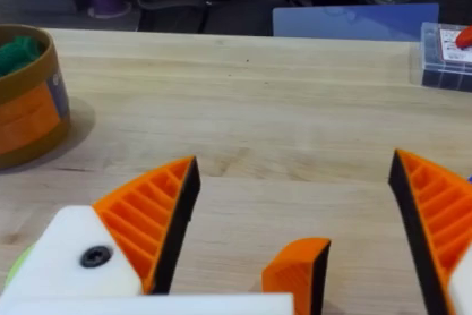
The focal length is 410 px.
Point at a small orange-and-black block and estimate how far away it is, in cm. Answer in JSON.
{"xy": [295, 273], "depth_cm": 24.7}
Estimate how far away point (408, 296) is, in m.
0.312
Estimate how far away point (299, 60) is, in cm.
58.9
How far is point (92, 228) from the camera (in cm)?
12.8
